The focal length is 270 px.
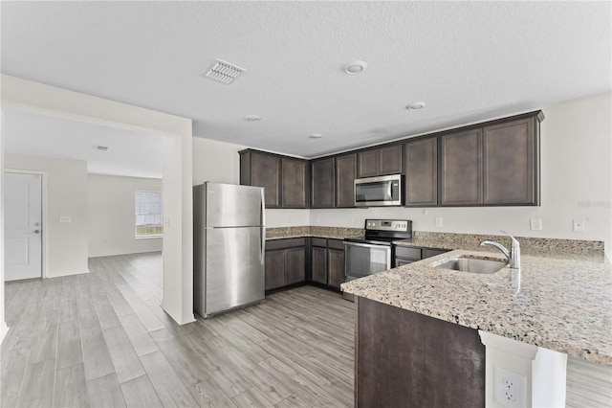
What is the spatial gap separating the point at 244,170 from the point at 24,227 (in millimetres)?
4589

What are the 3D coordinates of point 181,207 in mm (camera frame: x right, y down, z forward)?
(-1474, 40, 3230)

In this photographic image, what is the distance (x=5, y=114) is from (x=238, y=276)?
3217 millimetres

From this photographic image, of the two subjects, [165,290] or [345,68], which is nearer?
[345,68]

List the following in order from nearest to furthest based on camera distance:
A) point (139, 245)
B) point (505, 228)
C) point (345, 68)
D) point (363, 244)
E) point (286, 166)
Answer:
point (345, 68)
point (505, 228)
point (363, 244)
point (286, 166)
point (139, 245)

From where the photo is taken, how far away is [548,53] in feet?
6.14

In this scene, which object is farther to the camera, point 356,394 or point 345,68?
point 345,68

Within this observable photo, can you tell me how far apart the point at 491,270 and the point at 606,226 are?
1386 mm

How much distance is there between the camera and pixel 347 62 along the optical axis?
6.56 feet

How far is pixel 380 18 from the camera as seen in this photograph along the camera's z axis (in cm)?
154

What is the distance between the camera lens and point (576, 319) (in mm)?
928

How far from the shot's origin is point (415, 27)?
1.61 m

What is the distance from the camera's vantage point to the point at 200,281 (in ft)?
11.2

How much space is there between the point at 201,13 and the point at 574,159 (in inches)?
137

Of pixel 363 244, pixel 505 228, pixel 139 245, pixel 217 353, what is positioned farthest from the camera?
pixel 139 245

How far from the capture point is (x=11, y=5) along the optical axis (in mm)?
1462

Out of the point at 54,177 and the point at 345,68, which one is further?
the point at 54,177

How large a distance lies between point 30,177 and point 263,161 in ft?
15.4

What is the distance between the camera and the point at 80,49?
72.7 inches

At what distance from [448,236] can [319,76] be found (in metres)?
2.63

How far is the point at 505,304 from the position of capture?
1074 mm

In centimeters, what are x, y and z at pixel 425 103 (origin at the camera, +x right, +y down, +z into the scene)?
(120, -101, 275)

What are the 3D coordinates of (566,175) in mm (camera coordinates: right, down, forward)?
(2600, -281, 2729)
